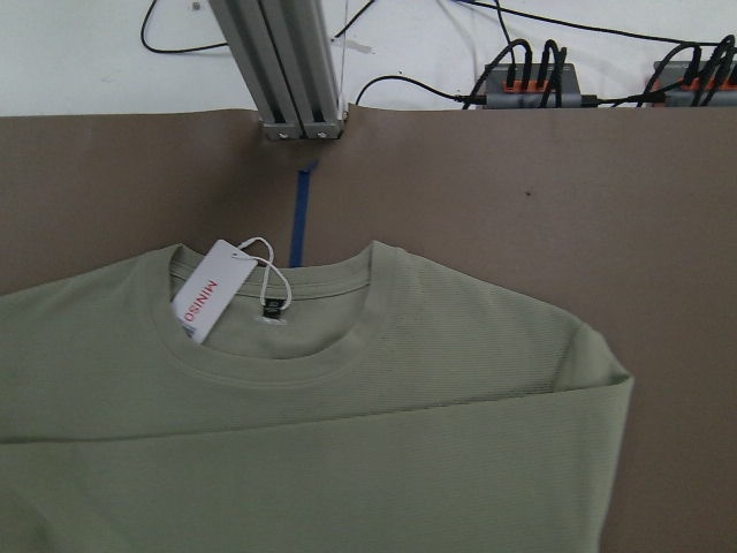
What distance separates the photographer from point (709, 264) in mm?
405

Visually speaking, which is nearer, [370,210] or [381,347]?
[381,347]

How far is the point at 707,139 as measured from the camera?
17.04 inches

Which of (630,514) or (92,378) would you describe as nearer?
(630,514)

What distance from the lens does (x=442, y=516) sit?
36.9 centimetres

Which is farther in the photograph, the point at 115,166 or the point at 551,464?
the point at 115,166

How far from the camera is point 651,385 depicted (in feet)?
1.259

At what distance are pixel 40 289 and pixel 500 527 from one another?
401 mm

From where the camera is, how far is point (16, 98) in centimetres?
61.6

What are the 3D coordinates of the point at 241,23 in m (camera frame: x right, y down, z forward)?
(-0.083, -0.161, 0.342)

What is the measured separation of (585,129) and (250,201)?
0.937ft

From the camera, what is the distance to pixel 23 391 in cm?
41.4

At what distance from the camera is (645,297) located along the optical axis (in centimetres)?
40.1

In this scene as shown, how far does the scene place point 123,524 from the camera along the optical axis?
38.0 centimetres

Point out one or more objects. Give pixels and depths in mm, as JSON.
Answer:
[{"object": "tag", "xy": [209, 294], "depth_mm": 425}, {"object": "aluminium post", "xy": [289, 69], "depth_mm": 379}]

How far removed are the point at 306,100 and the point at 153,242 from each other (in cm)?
17.2

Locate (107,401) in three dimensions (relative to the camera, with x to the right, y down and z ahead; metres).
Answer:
(-0.201, 0.097, 0.407)

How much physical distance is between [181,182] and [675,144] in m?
0.412
